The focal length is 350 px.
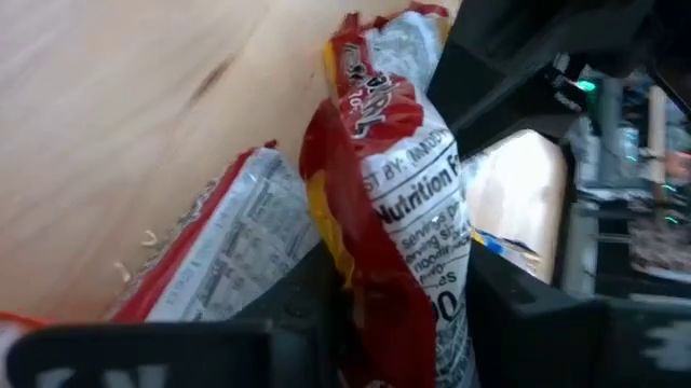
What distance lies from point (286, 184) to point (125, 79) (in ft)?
0.214

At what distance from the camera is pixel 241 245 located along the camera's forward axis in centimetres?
10.6

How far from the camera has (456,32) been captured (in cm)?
12.7

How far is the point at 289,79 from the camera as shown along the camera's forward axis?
0.565 ft

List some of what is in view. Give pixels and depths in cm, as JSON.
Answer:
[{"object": "red-and-yellow packet", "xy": [394, 205], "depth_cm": 6.8}]

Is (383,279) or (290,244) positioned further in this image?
(290,244)

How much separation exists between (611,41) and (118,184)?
19.0 centimetres

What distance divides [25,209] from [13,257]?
1.3cm

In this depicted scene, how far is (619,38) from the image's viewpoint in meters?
0.135

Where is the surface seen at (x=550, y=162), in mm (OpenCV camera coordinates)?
(297, -48, 506)

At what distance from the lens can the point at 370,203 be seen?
68 mm

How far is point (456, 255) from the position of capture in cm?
7.3

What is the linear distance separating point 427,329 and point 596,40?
5.17 inches

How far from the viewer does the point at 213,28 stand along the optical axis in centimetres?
14.3

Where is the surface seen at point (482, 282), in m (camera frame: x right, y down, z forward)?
(0.028, 0.018, 0.071)

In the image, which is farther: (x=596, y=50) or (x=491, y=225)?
(x=491, y=225)

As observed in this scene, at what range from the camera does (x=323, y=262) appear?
0.083 m

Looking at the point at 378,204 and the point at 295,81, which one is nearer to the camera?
the point at 378,204
